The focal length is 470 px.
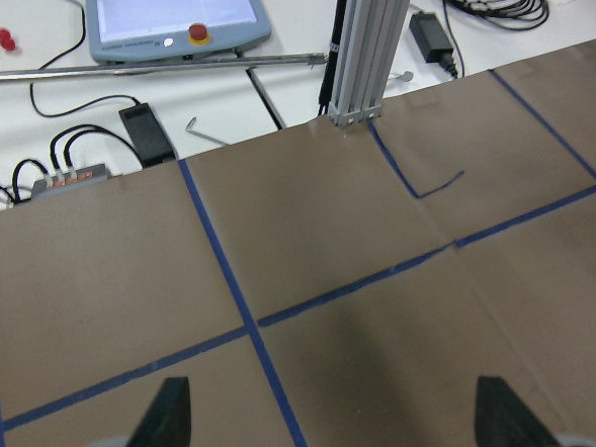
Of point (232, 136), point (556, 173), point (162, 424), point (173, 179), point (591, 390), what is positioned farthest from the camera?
point (232, 136)

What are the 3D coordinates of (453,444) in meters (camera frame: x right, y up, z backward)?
(0.142, -0.201, -0.428)

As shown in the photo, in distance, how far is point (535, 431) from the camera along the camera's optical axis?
11.3cm

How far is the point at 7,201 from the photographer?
58.2 centimetres

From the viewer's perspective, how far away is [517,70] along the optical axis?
70.7cm

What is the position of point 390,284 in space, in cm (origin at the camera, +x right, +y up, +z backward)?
(9.9, -6.6, -50.7)

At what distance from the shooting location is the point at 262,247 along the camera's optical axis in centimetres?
52.0

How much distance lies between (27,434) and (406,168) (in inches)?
19.10

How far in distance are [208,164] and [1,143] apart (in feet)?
1.024

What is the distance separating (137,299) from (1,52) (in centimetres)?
54.4

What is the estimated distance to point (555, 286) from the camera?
1.703 ft

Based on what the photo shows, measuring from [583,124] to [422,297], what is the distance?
380 mm

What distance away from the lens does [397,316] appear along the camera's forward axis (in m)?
0.489

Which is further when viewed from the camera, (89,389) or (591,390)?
(591,390)

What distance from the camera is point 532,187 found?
23.23 inches

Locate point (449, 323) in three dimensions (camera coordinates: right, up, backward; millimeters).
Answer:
(158, -104, -489)

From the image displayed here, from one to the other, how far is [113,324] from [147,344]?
0.041 m

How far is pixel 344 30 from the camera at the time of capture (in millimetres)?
509

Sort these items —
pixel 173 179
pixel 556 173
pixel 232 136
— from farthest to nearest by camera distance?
pixel 232 136, pixel 556 173, pixel 173 179

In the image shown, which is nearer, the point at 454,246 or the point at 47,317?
the point at 47,317

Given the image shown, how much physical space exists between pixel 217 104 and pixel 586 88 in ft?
1.830

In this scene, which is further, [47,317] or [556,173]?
[556,173]

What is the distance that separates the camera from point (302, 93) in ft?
2.450
